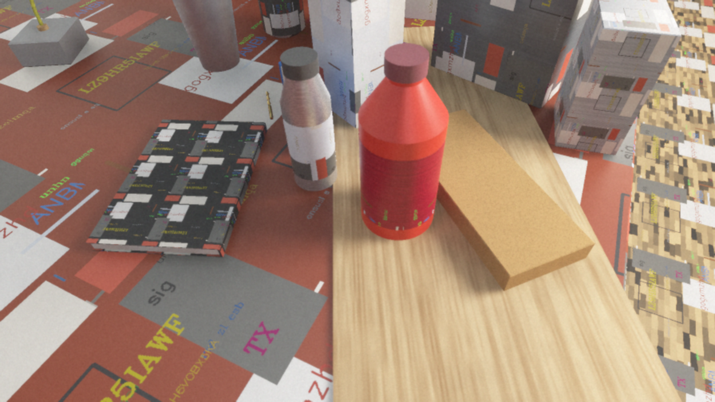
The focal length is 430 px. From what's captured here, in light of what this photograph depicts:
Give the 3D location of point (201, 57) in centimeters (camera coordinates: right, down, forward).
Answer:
(-20.9, -19.2, 57.3)

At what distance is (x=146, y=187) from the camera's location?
0.421m

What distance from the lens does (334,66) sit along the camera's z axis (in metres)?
0.458

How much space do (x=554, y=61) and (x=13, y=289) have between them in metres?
0.560

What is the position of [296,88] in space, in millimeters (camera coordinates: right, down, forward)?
(-49, -91, 346)

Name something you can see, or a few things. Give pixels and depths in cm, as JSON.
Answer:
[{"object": "box", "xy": [503, 208], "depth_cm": 37.3}, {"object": "bottle", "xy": [401, 146], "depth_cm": 30.0}, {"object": "book", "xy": [183, 190], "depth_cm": 41.8}]

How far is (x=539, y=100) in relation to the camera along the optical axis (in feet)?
1.633

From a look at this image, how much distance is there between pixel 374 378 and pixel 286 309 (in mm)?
89

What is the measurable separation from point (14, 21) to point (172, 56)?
32.7cm

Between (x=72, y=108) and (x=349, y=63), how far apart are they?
36.8 centimetres

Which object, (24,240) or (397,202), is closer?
(397,202)

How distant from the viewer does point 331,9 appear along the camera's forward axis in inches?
16.20

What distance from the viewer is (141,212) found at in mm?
400

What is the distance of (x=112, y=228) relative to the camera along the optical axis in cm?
38.8

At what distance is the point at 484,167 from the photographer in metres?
0.408

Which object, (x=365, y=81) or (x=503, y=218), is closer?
(x=503, y=218)

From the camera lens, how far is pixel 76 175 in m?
0.454
